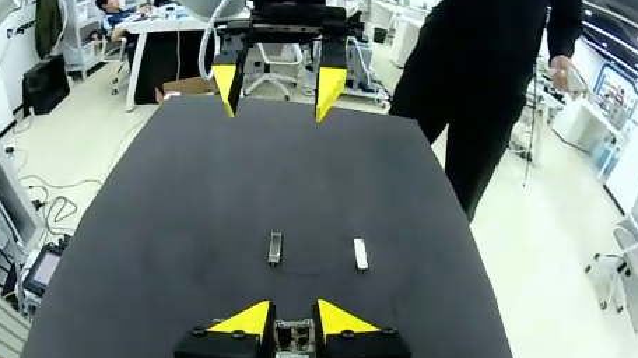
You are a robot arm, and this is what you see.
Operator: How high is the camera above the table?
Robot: The lens's height over the table is 0.34 m.
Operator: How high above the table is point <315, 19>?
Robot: Measured up from the table, point <315, 19> is at 0.29 m.
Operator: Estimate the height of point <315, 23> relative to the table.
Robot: Measured up from the table, point <315, 23> is at 0.29 m.
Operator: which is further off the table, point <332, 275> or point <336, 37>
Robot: Of point <332, 275> and point <336, 37>, point <336, 37> is higher.
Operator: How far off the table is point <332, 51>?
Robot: Point <332, 51> is 0.27 m above the table.
